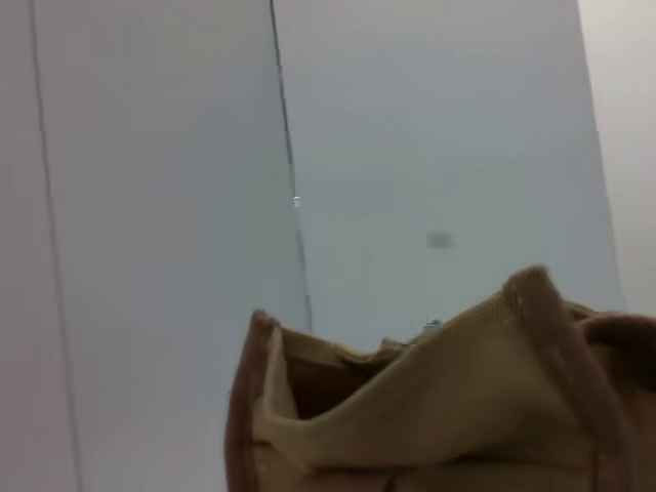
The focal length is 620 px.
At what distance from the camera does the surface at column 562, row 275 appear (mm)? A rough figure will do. The camera is 784 mm from the surface at column 562, row 275.
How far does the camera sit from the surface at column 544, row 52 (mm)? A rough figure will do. It's roughly 801 mm from the lens.
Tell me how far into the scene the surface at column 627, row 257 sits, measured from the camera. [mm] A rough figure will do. Somewhere near 1631 mm.
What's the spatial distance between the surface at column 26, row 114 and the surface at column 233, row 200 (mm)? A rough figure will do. I'd say 279 mm.
